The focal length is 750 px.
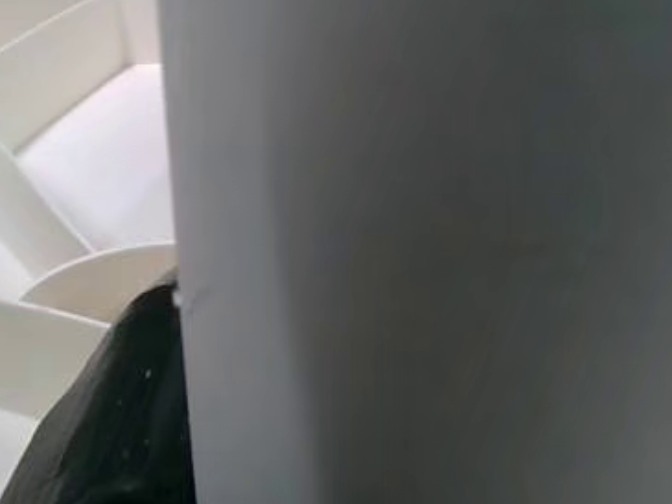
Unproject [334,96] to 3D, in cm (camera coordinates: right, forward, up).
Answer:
(0.0, 5.2, 1.1)

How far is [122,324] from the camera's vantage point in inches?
2.71

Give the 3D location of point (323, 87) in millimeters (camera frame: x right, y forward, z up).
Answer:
(-1, 52, 12)

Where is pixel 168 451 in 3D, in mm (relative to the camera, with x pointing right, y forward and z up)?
(-13, 59, -15)

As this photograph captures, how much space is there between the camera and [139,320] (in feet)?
0.221

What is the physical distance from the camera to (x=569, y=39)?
4.7 cm

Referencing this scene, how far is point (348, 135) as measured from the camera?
0.053m

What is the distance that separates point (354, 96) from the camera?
51 mm

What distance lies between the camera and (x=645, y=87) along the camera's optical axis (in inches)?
1.89

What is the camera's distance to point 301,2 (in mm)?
49

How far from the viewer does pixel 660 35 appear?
0.153 ft

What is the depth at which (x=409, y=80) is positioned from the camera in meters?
0.050
